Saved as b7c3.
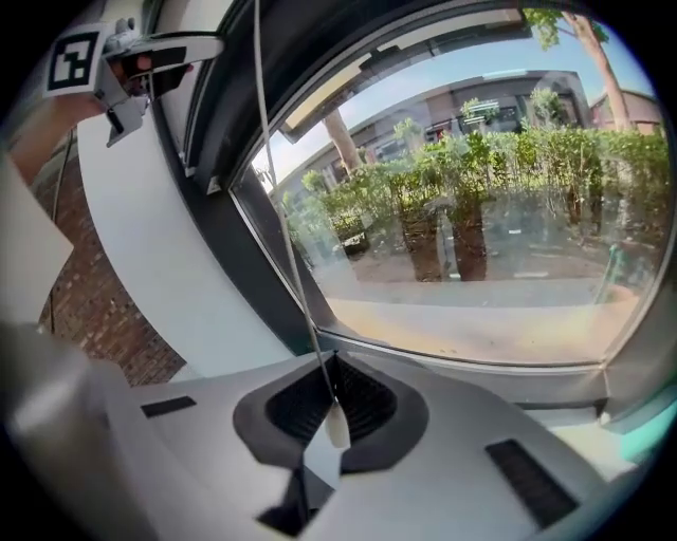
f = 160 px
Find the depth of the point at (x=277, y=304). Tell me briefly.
Looks like 0.495 m.
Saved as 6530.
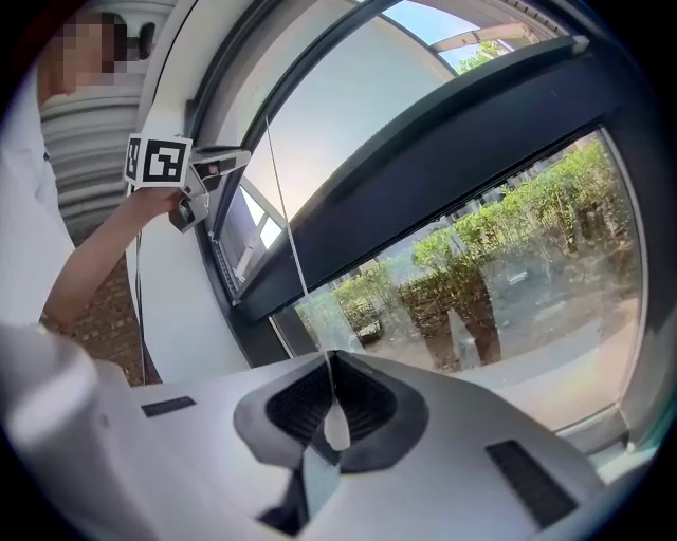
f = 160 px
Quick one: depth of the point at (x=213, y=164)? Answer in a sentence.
I'd say 0.177 m.
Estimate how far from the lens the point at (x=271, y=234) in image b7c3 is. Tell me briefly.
Maybe 0.462 m.
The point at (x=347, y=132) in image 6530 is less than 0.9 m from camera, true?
yes
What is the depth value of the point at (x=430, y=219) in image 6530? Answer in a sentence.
The camera is 0.139 m from the point at (x=430, y=219) in image 6530.
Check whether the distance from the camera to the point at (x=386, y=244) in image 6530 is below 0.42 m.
yes
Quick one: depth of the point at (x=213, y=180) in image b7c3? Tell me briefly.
Maybe 0.274 m.
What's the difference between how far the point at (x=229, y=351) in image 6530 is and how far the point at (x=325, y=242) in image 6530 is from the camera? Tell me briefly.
0.201 m farther.
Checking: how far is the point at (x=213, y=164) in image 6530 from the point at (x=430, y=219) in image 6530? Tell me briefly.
Close to 0.302 m.
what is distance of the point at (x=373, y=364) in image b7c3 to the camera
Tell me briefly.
Roughly 0.086 m.
